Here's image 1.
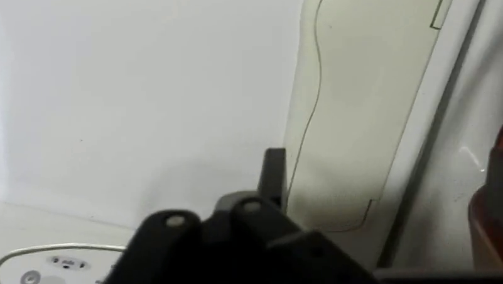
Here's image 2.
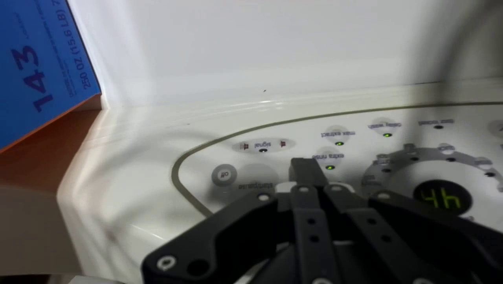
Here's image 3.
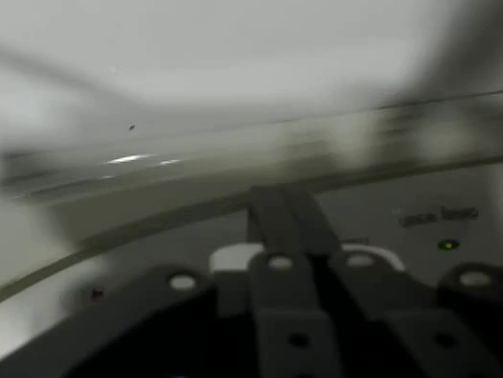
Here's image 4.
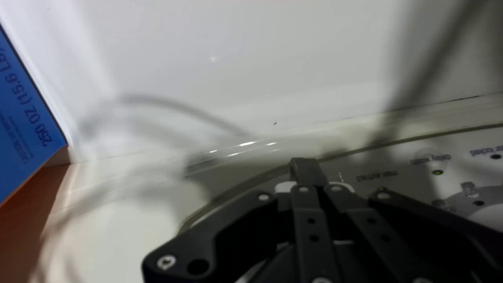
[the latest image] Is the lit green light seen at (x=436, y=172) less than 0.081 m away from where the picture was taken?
Nope.

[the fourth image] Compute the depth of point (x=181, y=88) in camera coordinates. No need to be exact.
Maybe 0.19 m.

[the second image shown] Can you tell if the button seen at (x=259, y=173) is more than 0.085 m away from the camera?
Yep.

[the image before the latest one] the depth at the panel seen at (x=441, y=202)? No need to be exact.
Close to 0.23 m.

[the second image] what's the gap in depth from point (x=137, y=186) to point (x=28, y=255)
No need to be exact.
0.05 m, approximately.

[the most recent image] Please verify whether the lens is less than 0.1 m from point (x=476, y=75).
Nope.

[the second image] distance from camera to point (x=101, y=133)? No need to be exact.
It's 0.25 m away.

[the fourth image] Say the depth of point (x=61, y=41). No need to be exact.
I'd say 0.17 m.

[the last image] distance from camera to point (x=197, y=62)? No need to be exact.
The camera is 0.18 m from point (x=197, y=62).

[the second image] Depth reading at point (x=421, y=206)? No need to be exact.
0.11 m or so.

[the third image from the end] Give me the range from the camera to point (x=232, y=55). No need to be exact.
Close to 0.24 m.

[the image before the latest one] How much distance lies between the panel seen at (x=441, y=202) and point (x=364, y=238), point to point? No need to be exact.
It comes to 0.03 m.

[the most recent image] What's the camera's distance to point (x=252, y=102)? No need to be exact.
About 0.20 m from the camera.

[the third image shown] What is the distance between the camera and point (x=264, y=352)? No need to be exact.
Roughly 0.10 m from the viewpoint.

